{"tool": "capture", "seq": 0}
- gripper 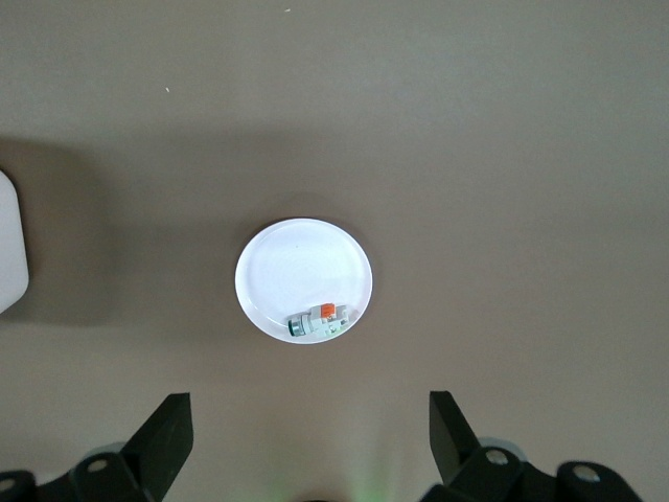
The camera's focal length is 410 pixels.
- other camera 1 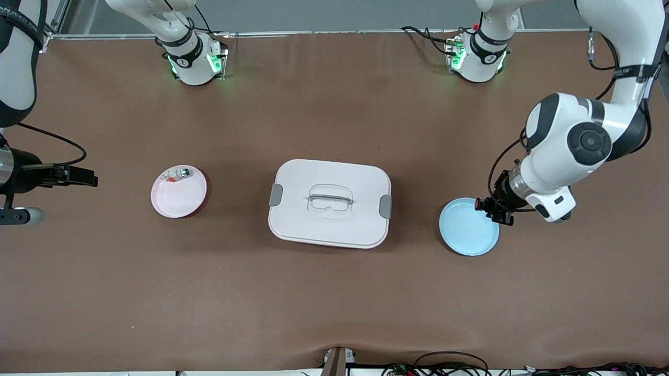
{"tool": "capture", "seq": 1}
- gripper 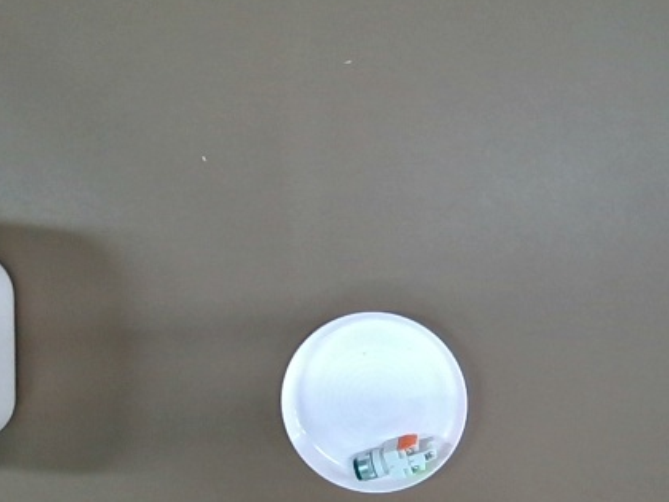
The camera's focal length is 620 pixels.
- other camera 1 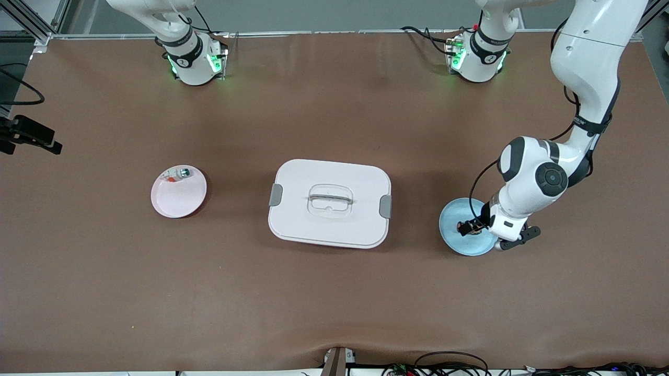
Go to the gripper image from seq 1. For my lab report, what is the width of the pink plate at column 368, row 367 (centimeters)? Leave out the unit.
18.6
